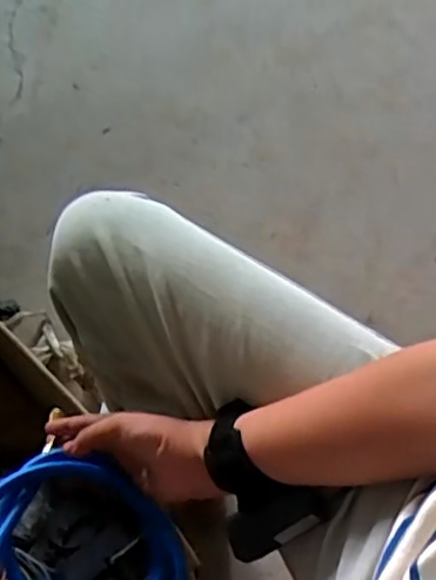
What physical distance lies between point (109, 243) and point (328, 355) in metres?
0.197

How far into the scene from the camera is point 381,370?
0.407m

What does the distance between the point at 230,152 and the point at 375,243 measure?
293 mm

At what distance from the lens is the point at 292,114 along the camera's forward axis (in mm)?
1232

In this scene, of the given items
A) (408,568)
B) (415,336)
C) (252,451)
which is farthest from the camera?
(415,336)

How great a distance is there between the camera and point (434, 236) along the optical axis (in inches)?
44.89

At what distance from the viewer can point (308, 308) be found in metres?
0.526

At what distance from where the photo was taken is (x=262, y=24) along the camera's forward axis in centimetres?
146.9

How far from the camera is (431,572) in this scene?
309mm

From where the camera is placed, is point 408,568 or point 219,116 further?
point 219,116

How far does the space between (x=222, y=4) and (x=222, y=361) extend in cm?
115.2

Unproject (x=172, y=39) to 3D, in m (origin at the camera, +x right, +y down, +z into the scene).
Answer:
(-0.089, -0.483, 1.429)

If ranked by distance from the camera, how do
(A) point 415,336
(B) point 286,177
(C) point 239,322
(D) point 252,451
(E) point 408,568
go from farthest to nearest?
(B) point 286,177 > (A) point 415,336 > (C) point 239,322 > (D) point 252,451 > (E) point 408,568

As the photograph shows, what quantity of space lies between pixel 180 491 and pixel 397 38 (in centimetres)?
110.1

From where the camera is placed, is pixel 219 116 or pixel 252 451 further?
pixel 219 116

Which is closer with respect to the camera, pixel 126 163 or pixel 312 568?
pixel 312 568

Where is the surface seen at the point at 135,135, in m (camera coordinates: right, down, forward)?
(-0.144, -0.267, 1.262)

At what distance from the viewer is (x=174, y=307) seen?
0.527 meters

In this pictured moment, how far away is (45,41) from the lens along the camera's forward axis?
1.400 m

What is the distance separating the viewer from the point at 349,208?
45.70 inches

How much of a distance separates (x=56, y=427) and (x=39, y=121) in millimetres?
850

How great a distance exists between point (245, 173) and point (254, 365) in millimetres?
744

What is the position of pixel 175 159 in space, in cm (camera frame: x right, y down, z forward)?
(-7.3, -22.3, 124.0)
